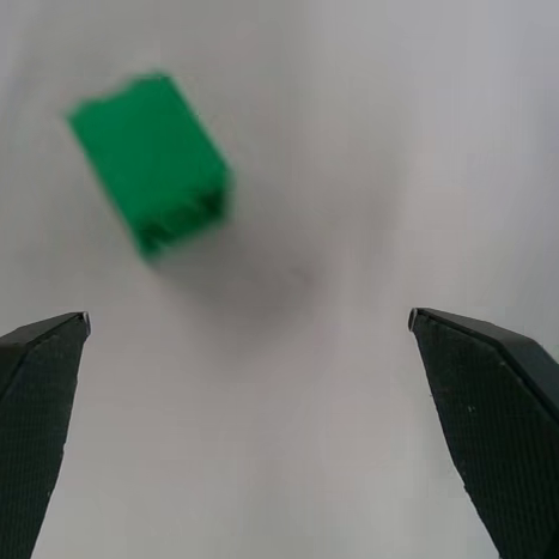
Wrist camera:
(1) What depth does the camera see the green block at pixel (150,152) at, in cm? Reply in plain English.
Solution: The camera is separated from the green block at pixel (150,152) by 12.7 centimetres.
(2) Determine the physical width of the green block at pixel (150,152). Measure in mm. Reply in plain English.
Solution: The breadth of the green block at pixel (150,152) is about 31 millimetres.
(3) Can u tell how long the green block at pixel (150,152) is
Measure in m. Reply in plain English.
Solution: The estimate for the length of the green block at pixel (150,152) is 0.047 metres.
